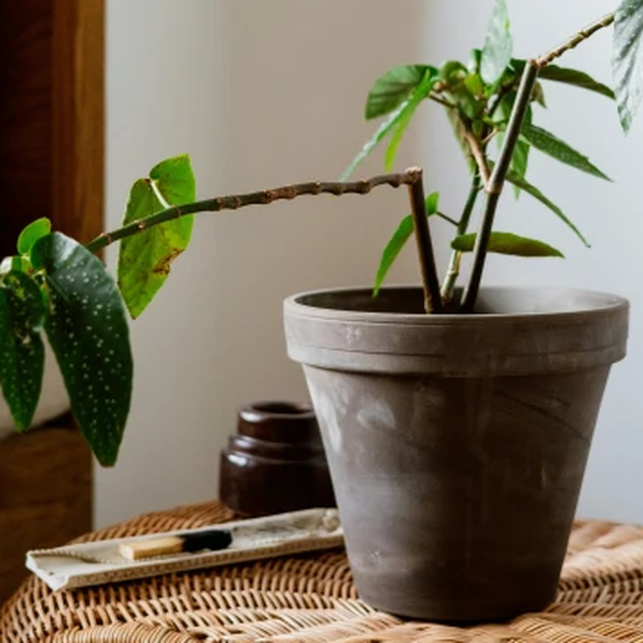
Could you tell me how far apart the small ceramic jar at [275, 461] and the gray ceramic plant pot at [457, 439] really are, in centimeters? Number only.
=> 26.1
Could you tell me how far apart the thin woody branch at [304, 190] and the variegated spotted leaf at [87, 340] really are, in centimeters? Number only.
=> 18.3
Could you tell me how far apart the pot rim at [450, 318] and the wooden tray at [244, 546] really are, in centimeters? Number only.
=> 25.9
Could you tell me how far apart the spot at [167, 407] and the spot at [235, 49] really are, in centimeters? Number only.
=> 30.0
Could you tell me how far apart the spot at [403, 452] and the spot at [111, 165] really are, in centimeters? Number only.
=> 58.6
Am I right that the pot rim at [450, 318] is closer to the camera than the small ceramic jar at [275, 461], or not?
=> Yes
